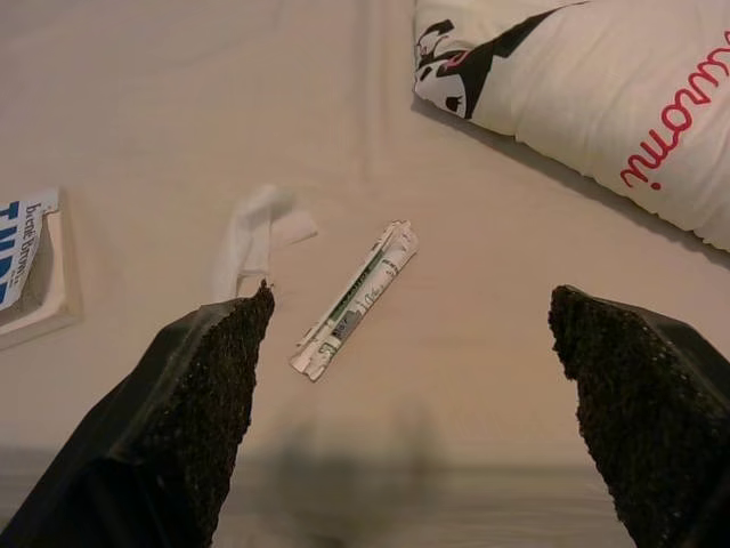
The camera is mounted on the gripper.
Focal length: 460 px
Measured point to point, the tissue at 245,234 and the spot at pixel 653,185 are 32.6 centimeters apart.
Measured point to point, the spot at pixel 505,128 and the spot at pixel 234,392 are 38.4 centimeters apart.
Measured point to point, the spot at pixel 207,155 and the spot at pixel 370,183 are 16.6 centimeters apart.
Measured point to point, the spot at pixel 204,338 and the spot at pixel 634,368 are 7.1 centimeters apart.
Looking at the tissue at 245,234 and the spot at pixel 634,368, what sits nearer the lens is the spot at pixel 634,368.
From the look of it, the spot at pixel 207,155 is 45.3 centimeters from the camera.
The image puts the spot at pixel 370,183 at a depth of 42.3 centimeters.
